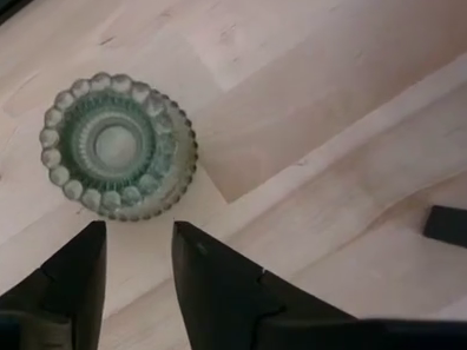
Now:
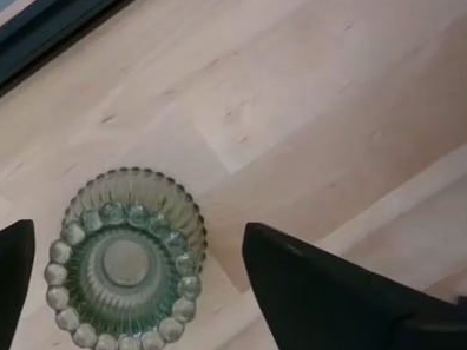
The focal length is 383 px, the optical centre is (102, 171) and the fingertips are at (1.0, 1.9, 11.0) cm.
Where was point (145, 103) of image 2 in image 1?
[143, 24]
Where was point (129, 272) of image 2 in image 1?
[120, 156]
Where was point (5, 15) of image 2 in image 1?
out of view
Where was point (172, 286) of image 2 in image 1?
[152, 154]
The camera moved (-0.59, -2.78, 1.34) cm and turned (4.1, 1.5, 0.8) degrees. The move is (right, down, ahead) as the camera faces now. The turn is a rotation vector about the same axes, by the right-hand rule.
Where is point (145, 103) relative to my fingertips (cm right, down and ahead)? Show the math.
Match in image 1: (143, 24)
Lens distortion: small
Without the rotation = (143, 24) rotated by (-4.1, -1.5, -0.8) degrees = (130, 54)
Shift in y = 54 − 103 = -49 px
Pixels from centre = 54 − 171 = -117 px
Depth = (focal length × move down − pixels from centre × move ahead) ÷ shift = (383 × (-2.78) − (-117) × 1.34) ÷ (-49) = (-1064.74 − (-156.78)) ÷ (-49) = -907.96 ÷ (-49) = 18.5 cm
Right of the camera = (x − centre x) × depth ÷ focal length = (145 − 102) × 18.5 ÷ 383 = 2.1 cm
Down from the camera = (y − centre y) × depth ÷ focal length = (103 − 171) × 18.5 ÷ 383 = -3.3 cm
From the fingertips = (right, down, depth) − fingertips = (2.1, -3.3, 18.5) − (1.0, 1.9, 11.0) = (1.1, -5.2, 7.5) cm
Would the fingertips close on that exact spot? no
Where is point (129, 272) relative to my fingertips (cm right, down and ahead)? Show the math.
Match in image 1: (120, 156)
Lens distortion: small
Without the rotation = (120, 156) rotated by (-4.1, -1.5, -0.8) degrees = (110, 183)
Shift in y = 183 − 272 = -89 px
Pixels from centre = 183 − 171 = 12 px
Depth = (focal length × move down − pixels from centre × move ahead) ÷ shift = (383 × (-2.78) − 12 × 1.34) ÷ (-89) = (-1064.74 − 16.08) ÷ (-89) = -1080.82 ÷ (-89) = 12.1 cm
Right of the camera = (x − centre x) × depth ÷ focal length = (129 − 102) × 12.1 ÷ 383 = 0.9 cm
Down from the camera = (y − centre y) × depth ÷ focal length = (272 − 171) × 12.1 ÷ 383 = 3.2 cm
From the fingertips = (right, down, depth) − fingertips = (0.9, 3.2, 12.1) − (1.0, 1.9, 11.0) = (-0.1, 1.3, 1.1) cm
Would the fingertips close on that exact spot? maybe
